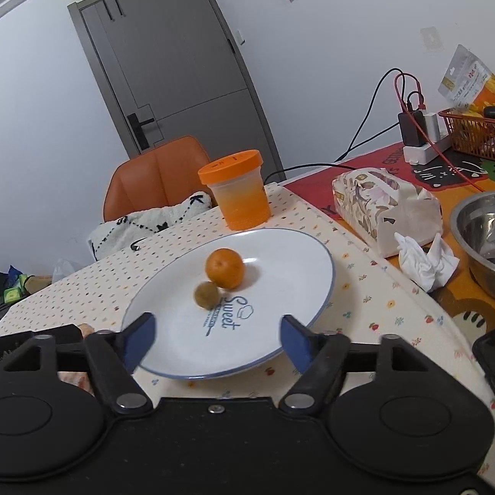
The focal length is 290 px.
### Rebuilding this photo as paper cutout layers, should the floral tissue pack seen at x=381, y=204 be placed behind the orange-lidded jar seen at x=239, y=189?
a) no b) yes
a)

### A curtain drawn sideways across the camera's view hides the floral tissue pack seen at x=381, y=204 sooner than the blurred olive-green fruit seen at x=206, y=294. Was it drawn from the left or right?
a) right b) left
a)

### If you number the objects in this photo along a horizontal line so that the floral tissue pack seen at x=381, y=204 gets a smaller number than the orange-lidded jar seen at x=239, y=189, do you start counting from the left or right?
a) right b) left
a)

